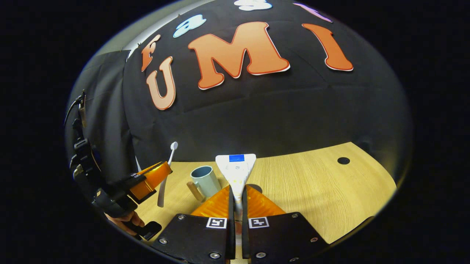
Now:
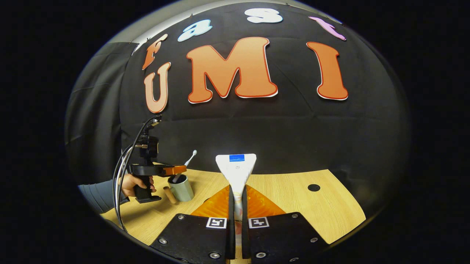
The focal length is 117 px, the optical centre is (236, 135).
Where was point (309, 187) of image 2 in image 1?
[339, 160]
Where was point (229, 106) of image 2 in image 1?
[243, 85]
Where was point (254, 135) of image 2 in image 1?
[275, 112]
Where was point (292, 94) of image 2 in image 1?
[304, 67]
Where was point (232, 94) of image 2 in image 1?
[245, 73]
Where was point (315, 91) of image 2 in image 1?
[324, 63]
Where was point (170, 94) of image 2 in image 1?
[177, 86]
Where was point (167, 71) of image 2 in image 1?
[170, 65]
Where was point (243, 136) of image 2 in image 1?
[264, 114]
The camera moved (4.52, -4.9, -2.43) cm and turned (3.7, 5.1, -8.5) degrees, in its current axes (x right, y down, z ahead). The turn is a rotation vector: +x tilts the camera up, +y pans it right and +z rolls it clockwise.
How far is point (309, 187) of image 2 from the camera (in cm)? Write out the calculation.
Same point in image 1: (339, 160)
Lens distortion: too large to triangulate
Estimated depth ~ 34.7 cm
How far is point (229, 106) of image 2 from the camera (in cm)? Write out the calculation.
Same point in image 1: (243, 85)
Lens distortion: too large to triangulate
Estimated depth ~ 42.3 cm
